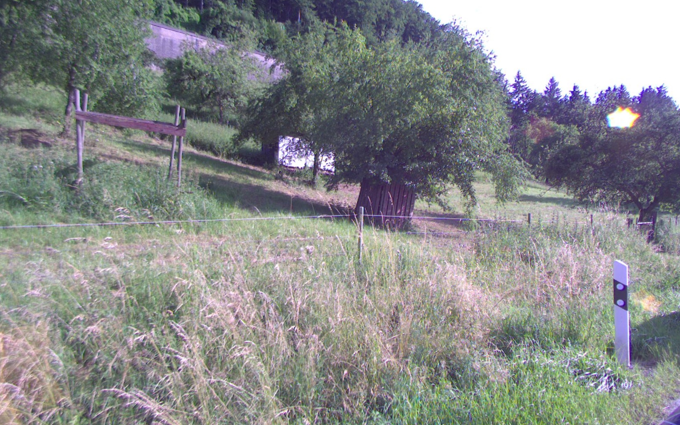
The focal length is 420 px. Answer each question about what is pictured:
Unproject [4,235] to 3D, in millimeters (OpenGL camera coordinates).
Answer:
(-4420, -294, -5522)

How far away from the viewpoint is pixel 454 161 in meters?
12.3

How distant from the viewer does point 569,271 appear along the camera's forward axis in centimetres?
663

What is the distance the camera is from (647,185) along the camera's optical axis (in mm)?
19168

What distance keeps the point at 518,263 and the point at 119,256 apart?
22.5ft

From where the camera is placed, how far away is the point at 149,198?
7703 mm

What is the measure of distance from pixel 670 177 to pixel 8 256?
80.8ft

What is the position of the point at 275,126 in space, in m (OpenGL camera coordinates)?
(-2.80, 3.57, -18.08)

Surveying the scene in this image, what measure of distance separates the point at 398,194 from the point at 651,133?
14647 millimetres

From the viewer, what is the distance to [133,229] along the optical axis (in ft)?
22.2

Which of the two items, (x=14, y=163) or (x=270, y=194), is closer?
(x=14, y=163)

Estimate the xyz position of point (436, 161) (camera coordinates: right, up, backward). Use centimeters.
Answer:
(261, 134, -1135)

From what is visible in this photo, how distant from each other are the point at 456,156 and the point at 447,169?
6.47 feet

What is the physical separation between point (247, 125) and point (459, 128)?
1093cm

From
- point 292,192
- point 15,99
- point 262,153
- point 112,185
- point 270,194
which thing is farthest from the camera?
point 262,153

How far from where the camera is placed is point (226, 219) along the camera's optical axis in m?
8.31

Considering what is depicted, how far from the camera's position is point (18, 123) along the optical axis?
16100 mm

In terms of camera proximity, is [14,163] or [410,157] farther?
[410,157]

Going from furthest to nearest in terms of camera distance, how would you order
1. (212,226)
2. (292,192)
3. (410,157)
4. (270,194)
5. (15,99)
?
(15,99) → (292,192) → (270,194) → (410,157) → (212,226)

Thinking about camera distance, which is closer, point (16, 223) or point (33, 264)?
point (33, 264)

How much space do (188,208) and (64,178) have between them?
212cm

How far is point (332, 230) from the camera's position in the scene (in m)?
8.71

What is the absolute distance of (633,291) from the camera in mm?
6783
